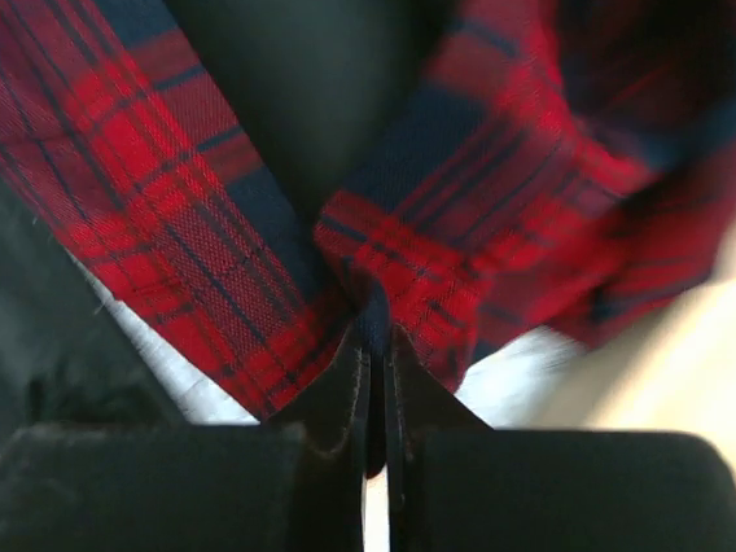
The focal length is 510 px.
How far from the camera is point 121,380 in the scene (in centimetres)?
26.6

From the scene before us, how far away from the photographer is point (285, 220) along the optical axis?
20.6cm

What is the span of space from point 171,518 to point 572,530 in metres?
0.024

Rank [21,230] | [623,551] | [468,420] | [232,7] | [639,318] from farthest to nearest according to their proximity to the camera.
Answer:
[21,230] > [639,318] > [232,7] > [468,420] > [623,551]

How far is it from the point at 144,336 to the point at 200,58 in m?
0.138

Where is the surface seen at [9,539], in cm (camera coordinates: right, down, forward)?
(-2.1, 1.6, 3.1)

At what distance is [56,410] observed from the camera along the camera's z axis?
10.58 inches

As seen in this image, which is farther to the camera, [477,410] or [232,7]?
[477,410]

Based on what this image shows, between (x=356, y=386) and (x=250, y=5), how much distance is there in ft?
0.560

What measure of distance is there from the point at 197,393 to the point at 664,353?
22.4 centimetres

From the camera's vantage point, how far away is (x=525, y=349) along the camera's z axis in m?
0.262

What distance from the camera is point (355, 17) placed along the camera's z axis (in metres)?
0.202

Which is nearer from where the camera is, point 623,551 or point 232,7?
point 623,551

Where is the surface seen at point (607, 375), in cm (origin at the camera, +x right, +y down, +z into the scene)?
(11.6, 4.8, 24.1)

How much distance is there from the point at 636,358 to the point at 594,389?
0.027 m

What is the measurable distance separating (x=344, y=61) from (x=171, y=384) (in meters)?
0.180

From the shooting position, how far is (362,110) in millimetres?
205

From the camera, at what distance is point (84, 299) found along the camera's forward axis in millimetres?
258

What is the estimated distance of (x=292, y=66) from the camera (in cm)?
20.3

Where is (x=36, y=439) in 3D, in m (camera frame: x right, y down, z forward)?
(-0.022, 0.011, 0.035)

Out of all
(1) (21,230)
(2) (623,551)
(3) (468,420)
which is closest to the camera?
(2) (623,551)

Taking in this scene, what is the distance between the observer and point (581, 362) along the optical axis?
26.4cm

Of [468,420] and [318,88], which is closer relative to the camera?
[468,420]
